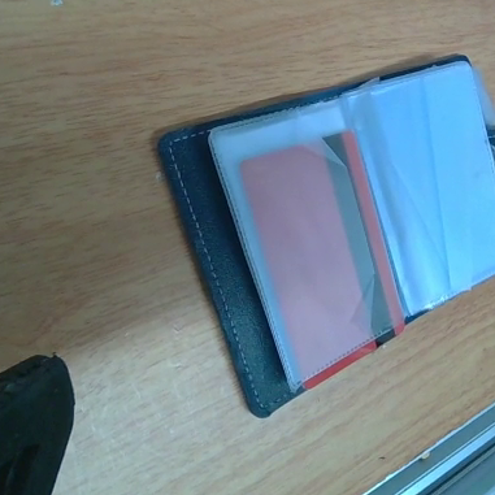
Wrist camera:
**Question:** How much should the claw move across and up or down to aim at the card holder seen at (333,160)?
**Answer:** 0.4 in to the right, then 0.2 in up

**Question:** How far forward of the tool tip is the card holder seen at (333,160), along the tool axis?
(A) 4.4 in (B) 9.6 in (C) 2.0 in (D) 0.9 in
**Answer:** A

